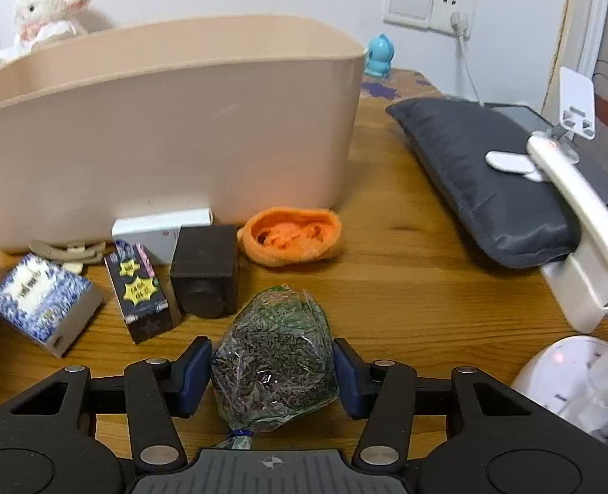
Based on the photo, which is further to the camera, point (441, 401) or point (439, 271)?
point (439, 271)

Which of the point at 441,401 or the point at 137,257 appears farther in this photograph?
the point at 137,257

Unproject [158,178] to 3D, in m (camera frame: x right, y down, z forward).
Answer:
(-0.080, -0.038, 0.194)

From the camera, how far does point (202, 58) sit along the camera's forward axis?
1.063 ft

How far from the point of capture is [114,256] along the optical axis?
0.193 meters

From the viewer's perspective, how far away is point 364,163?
1.082 feet

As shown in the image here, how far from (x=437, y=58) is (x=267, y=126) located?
58.0 centimetres

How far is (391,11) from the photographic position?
0.546 meters

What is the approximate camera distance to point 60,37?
418 millimetres

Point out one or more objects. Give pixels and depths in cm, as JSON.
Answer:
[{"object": "dark cube", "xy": [204, 275], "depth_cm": 17.6}, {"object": "white phone stand", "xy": [574, 190], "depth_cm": 20.1}, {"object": "orange pouch", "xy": [292, 237], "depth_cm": 22.4}, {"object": "dark cushion", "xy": [484, 180], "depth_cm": 24.3}, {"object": "white box", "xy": [154, 232], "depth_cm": 20.1}]

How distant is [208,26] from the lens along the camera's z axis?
1.003 feet

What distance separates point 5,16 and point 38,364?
2.443ft

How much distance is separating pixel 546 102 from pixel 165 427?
88.9 centimetres

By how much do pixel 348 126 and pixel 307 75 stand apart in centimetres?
4.8

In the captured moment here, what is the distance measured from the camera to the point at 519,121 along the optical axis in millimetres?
568

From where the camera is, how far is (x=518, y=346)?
0.191 metres

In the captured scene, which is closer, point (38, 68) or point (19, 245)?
point (19, 245)

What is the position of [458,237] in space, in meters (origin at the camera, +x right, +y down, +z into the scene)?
(0.115, -0.007, 0.261)
